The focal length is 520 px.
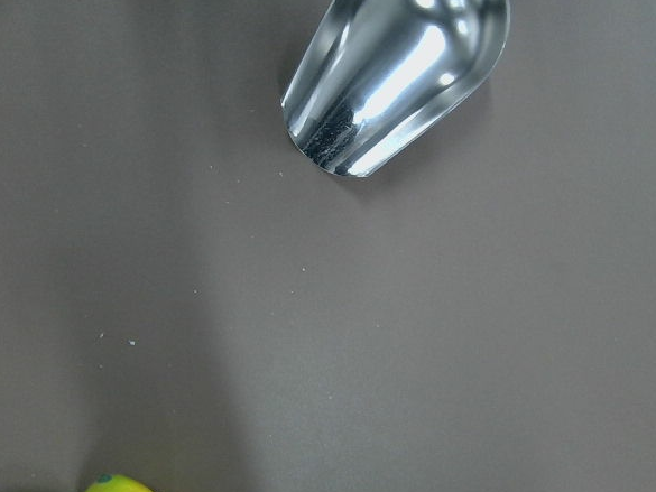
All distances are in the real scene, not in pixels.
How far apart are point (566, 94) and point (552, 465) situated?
254 mm

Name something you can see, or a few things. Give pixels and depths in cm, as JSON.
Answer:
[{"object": "scoop", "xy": [398, 67], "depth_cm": 31.2}]

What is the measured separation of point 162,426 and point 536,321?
25.9 centimetres

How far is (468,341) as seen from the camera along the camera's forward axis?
348 millimetres

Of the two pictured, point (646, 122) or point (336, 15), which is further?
point (646, 122)

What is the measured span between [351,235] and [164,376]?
0.15 meters

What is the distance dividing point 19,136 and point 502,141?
1.007ft

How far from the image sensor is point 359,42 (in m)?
0.31

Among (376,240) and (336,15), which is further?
(376,240)

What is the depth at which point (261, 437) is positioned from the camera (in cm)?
34.6

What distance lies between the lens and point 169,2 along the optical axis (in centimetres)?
32.3

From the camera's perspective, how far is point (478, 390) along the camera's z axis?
35.1 cm

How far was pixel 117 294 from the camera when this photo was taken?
13.15 inches

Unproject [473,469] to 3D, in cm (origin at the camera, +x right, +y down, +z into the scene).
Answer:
(10.0, 15.4, 35.5)

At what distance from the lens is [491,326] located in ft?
1.14

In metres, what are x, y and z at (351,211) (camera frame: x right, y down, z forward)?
(0.015, -0.023, 0.338)

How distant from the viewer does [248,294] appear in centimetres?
33.9

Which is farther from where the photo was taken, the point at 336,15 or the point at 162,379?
the point at 162,379
